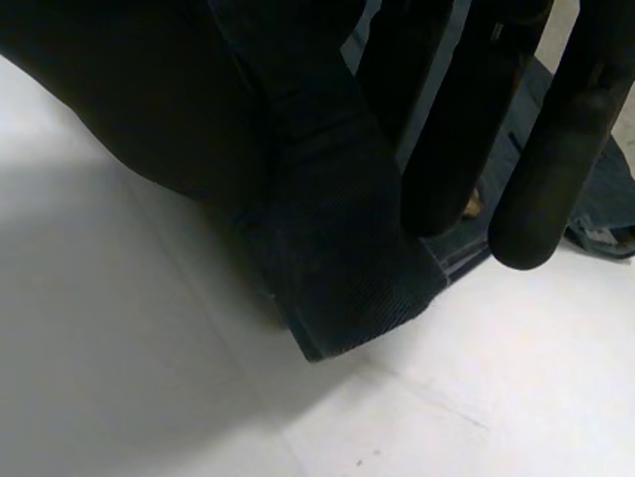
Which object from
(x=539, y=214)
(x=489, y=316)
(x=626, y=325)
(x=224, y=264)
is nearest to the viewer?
(x=539, y=214)

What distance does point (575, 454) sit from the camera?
0.214 metres

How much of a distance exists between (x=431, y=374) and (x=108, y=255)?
0.107 metres

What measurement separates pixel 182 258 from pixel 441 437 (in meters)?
0.093

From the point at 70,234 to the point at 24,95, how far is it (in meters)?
0.045

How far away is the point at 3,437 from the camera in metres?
0.104

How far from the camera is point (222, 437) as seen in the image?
0.129 m

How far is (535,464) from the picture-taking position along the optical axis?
19.4cm

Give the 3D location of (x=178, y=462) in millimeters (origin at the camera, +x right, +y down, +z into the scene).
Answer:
(-28, 46, 120)

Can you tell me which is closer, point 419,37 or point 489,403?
point 419,37

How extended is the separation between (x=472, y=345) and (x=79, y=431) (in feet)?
0.476

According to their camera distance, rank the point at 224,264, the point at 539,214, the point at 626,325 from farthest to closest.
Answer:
the point at 626,325
the point at 224,264
the point at 539,214

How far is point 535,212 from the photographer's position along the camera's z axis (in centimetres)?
11.8

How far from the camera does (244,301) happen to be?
0.157 metres

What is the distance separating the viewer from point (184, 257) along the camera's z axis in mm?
153

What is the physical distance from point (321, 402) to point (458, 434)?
5.3cm

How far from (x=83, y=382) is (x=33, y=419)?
0.039 ft

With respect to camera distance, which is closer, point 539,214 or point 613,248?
point 539,214

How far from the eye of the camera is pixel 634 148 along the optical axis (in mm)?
571

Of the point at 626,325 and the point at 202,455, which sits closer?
the point at 202,455

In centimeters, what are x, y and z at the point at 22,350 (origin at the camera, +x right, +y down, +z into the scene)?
(-5.7, 2.2, 11.5)

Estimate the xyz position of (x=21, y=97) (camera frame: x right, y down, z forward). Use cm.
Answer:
(-7.7, -3.7, 15.5)

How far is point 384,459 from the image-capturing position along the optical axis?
6.05 inches
